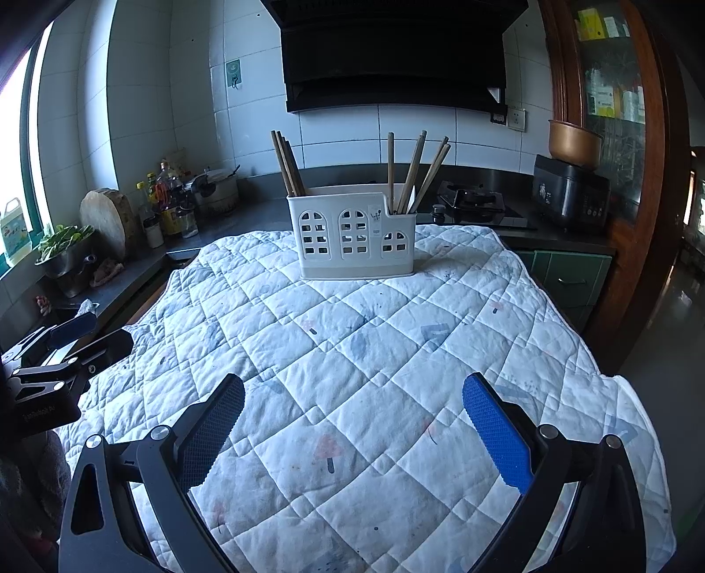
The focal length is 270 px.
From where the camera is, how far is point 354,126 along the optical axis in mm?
951

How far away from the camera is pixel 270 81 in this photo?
0.829 metres

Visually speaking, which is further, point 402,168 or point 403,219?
point 402,168

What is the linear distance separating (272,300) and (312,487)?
0.284 meters

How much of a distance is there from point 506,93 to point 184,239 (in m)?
1.433

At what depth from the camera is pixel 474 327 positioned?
0.324 m

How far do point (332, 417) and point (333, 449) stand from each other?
3.6cm

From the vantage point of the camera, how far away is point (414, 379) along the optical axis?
0.268m

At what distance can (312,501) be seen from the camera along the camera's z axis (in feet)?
0.552

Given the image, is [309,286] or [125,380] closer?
[125,380]

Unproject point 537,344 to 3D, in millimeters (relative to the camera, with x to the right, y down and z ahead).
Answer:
(238, 57, 285)

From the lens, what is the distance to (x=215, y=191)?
0.909 meters

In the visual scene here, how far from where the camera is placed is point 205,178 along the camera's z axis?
85.5 centimetres

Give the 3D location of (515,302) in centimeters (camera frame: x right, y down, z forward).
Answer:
(24.9, 0.4, 35.8)

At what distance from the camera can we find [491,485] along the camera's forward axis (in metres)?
0.162

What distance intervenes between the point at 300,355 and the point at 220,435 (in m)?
0.227

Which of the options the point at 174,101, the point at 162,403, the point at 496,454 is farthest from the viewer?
the point at 174,101

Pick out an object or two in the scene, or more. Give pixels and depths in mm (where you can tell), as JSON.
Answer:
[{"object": "wooden cabinet", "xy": [616, 132]}, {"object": "quilted cloth", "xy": [353, 353], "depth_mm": 306}, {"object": "gas stove", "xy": [473, 203], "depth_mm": 812}, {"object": "cooker", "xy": [568, 199], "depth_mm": 628}, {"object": "white utensil holder", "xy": [354, 240], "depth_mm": 406}]
